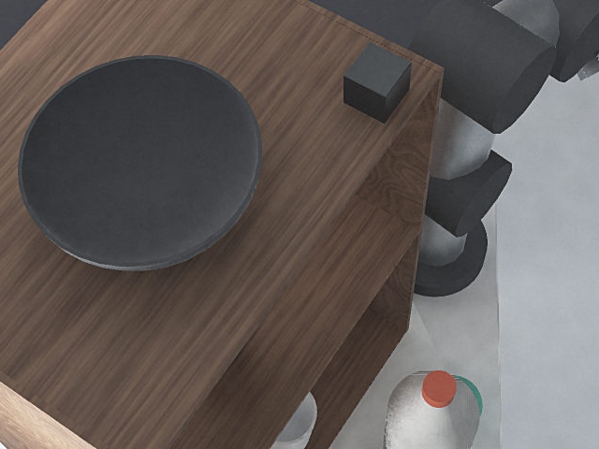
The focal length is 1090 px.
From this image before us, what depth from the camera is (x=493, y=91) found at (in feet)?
3.329

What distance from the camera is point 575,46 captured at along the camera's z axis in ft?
3.626

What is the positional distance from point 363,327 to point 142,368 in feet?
2.010

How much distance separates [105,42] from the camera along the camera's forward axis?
2.898 ft

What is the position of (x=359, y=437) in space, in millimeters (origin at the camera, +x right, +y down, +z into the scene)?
(70, 249, 1279)

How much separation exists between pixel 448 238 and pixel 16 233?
60.5 cm

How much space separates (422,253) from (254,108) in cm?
51.9

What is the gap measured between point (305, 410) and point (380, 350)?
13.2cm

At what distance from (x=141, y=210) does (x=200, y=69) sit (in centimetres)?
11.3

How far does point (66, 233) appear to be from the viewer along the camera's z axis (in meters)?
0.776

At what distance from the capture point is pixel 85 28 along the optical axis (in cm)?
89.1

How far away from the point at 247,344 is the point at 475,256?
0.406 metres

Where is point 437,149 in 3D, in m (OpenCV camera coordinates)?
(0.143, -0.078, 1.133)

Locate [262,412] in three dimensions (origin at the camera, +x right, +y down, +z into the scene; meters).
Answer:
(-0.034, 0.175, 1.012)

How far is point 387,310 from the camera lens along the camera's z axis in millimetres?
1314

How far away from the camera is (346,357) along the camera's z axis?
1318 millimetres

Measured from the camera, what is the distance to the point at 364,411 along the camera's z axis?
129.3 centimetres

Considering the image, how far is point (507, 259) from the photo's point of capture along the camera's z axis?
91.14 inches
